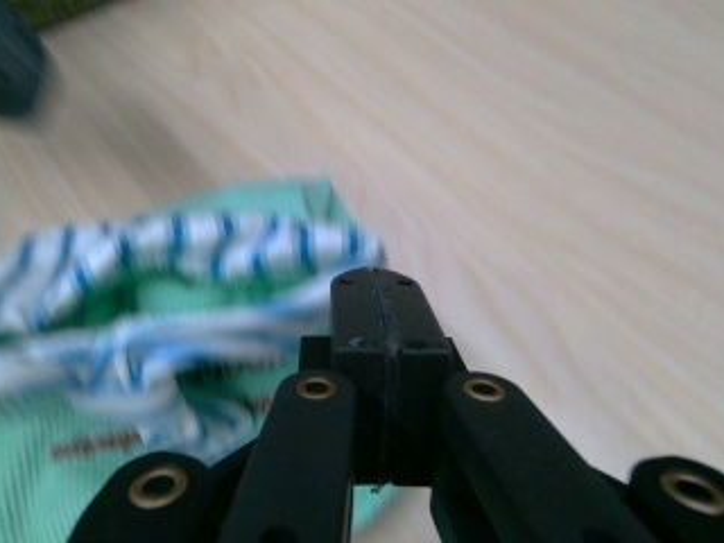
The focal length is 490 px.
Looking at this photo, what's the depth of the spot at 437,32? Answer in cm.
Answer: 28.8 centimeters
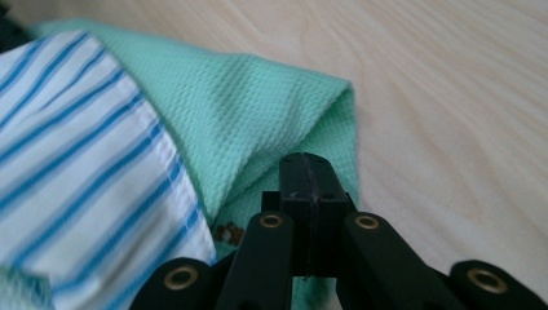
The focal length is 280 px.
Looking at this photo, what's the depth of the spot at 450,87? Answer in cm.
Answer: 13.1 centimeters
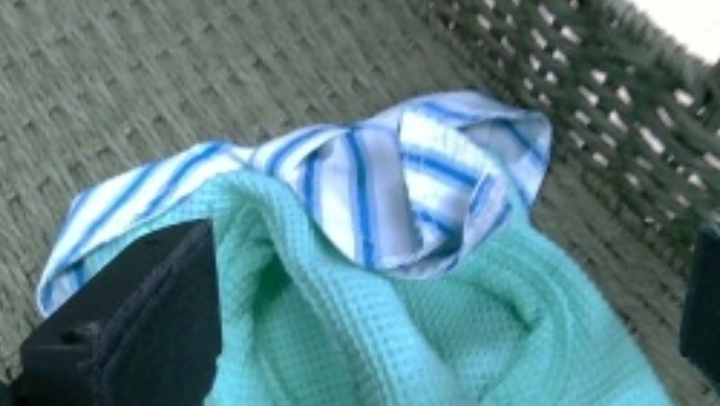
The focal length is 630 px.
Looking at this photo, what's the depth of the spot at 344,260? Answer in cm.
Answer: 14.9 centimeters
